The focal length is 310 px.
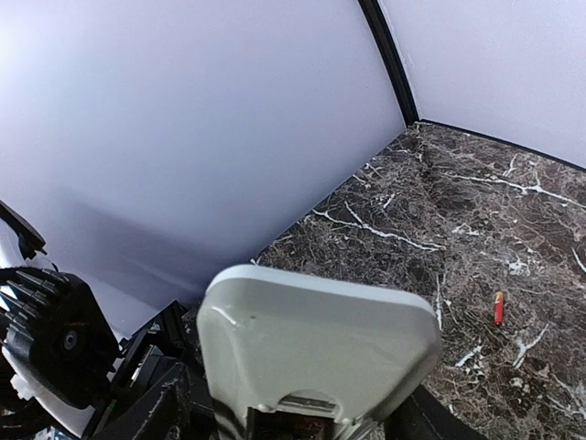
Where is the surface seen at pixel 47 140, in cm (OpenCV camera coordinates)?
(-39.4, -13.3, 40.7)

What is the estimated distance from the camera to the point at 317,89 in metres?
0.611

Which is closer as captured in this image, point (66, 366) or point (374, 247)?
point (66, 366)

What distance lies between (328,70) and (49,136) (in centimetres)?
54.8

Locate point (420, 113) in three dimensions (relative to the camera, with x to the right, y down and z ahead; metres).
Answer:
(0.345, -0.272, 0.712)

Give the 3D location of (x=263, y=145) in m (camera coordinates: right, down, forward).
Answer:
(-0.041, -0.148, 0.603)

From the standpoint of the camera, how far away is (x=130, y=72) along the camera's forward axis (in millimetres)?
436

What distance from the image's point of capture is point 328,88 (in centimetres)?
62.1

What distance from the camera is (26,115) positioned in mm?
372

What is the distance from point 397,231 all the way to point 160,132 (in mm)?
437

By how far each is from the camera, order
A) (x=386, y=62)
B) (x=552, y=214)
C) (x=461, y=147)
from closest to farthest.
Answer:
(x=552, y=214), (x=461, y=147), (x=386, y=62)

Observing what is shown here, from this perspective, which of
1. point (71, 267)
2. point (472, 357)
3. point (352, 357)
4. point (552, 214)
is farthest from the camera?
point (71, 267)

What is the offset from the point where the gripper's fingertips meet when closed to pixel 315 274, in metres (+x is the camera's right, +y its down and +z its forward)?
(0.052, 0.038, 0.427)

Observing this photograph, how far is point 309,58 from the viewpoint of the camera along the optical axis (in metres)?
0.574

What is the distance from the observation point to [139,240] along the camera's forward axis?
554 mm

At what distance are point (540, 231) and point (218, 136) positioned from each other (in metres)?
0.562

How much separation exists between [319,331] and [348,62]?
27.05 inches

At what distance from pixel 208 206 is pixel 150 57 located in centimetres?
29.9

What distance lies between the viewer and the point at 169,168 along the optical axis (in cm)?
53.3

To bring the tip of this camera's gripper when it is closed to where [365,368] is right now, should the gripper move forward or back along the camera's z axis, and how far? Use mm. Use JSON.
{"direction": "back", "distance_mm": 39}

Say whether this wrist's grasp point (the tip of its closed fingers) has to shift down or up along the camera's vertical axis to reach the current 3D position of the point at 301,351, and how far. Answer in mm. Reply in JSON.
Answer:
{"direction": "up", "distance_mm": 28}

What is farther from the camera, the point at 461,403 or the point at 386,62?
the point at 386,62

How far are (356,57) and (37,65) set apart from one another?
62.9 cm

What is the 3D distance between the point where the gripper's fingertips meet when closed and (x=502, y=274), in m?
0.392

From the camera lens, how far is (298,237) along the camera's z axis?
60.7 centimetres

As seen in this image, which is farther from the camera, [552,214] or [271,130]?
[271,130]

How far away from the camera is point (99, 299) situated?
1.808 ft
